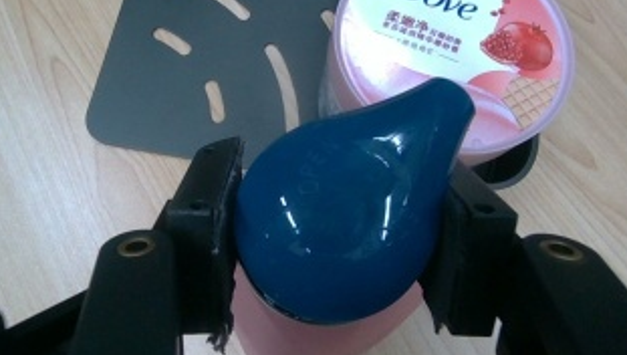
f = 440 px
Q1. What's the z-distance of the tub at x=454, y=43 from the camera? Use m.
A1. The distance between the lens and the tub at x=454, y=43 is 0.175 meters.

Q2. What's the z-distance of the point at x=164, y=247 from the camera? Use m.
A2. The distance between the lens and the point at x=164, y=247 is 0.070 meters.

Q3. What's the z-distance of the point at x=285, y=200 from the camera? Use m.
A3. The distance between the lens and the point at x=285, y=200 is 0.083 meters.

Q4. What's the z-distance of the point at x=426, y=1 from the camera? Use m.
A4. The distance between the lens and the point at x=426, y=1 is 0.180 meters.

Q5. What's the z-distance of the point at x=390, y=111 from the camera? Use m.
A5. The distance between the lens and the point at x=390, y=111 is 0.091 meters.

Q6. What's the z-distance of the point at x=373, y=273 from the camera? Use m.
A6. The distance between the lens and the point at x=373, y=273 is 0.081 meters.

